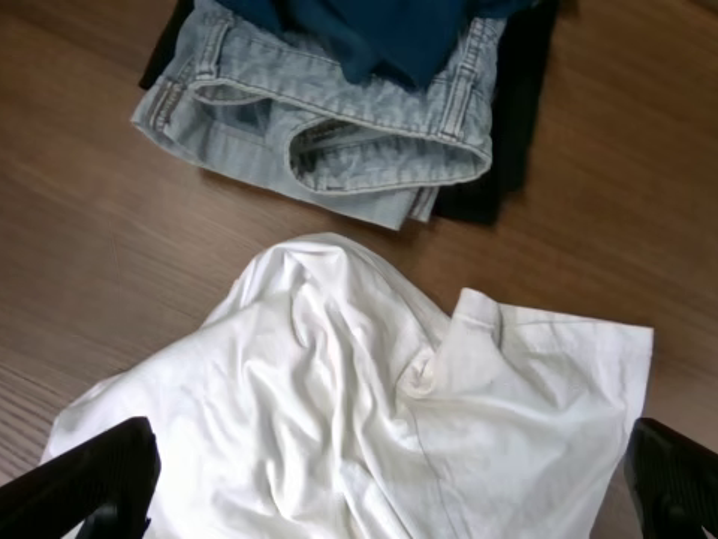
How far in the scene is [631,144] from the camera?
37.3 cm

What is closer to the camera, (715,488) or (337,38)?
(715,488)

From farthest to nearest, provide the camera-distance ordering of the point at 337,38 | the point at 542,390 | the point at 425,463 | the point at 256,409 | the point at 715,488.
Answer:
the point at 542,390, the point at 425,463, the point at 256,409, the point at 337,38, the point at 715,488

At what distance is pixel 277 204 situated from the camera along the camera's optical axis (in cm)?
37.1

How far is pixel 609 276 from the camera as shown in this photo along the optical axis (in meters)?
0.366

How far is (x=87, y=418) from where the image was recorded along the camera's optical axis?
327mm

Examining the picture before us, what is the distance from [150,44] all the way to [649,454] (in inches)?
16.46

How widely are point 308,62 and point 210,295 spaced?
178 millimetres

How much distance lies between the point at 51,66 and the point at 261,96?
0.189 metres

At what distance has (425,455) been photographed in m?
0.331

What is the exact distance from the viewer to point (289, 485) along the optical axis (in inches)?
12.21

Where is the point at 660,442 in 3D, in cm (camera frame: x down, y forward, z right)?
(3.0, 8.0, 5.3)

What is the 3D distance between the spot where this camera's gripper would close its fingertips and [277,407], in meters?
0.229

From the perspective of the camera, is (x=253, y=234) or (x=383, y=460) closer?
(x=383, y=460)

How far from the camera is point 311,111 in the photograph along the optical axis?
11.72 inches

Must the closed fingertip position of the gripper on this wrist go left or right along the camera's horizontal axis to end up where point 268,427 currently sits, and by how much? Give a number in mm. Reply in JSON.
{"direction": "left", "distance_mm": 62}

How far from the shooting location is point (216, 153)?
33.1cm

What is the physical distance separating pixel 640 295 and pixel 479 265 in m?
0.131

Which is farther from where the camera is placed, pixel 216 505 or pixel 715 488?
pixel 216 505

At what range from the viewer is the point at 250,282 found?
0.336 metres

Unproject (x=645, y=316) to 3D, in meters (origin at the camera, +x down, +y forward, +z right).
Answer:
(0.037, 0.363, 0.225)

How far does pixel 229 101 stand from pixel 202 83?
26 millimetres

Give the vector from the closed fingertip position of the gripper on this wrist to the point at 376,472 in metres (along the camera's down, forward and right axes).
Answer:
(0.102, 0.229, 0.005)

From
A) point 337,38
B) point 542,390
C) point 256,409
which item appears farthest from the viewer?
point 542,390

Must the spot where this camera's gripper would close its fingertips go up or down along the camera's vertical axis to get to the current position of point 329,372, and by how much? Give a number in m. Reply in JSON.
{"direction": "down", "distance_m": 0.032}

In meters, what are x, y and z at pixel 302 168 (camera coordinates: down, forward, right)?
(-0.065, 0.319, -0.036)

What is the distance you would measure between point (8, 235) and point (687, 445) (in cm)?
42.9
